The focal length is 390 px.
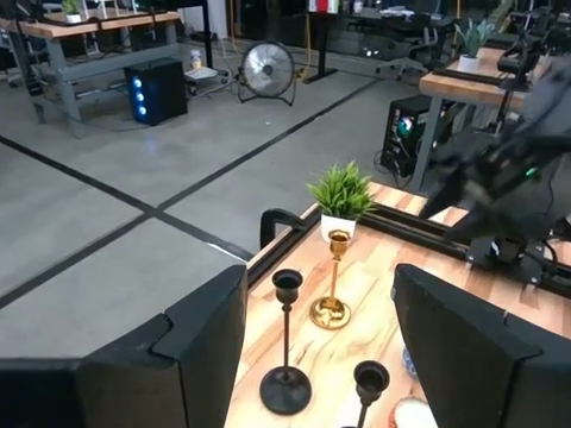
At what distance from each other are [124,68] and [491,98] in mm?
3285

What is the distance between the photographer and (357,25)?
522.3cm

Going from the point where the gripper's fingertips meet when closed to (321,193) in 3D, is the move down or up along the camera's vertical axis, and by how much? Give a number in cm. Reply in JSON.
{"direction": "up", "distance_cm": 6.2}

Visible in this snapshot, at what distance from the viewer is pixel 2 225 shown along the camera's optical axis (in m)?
2.350

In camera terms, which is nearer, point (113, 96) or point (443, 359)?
point (443, 359)

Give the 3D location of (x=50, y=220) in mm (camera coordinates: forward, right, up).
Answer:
(2405, -1472, -41)

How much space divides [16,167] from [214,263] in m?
2.049

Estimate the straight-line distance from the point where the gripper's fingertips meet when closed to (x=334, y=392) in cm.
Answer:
49.2

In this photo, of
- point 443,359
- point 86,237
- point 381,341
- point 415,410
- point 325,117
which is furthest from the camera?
point 325,117

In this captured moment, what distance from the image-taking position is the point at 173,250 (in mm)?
2201

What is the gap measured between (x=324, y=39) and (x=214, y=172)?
3.126 m

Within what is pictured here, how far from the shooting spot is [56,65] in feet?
10.799

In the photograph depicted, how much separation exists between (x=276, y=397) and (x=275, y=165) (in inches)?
106.57

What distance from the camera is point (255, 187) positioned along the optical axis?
2.834 meters

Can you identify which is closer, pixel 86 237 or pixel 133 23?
pixel 86 237

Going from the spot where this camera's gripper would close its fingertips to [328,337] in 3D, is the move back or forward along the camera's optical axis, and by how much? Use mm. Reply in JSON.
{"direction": "forward", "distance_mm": 510}

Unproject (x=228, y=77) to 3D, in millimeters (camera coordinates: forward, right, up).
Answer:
(5107, -747, 1802)

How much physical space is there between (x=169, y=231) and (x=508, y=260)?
6.519 ft

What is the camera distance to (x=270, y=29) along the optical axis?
5.389 meters

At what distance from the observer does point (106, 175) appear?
292.5 cm

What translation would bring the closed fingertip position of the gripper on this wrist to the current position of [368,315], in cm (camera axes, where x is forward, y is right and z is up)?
(54.8, 13.1, -15.5)

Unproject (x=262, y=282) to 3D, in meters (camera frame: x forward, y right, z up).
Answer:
(0.724, -0.043, -0.129)

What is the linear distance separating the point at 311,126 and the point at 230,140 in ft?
2.833

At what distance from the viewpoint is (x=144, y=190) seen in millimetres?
2756

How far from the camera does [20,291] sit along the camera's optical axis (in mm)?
1883

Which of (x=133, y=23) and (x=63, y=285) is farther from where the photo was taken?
(x=133, y=23)

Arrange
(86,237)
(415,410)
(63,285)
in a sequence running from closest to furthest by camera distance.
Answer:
(415,410) < (63,285) < (86,237)
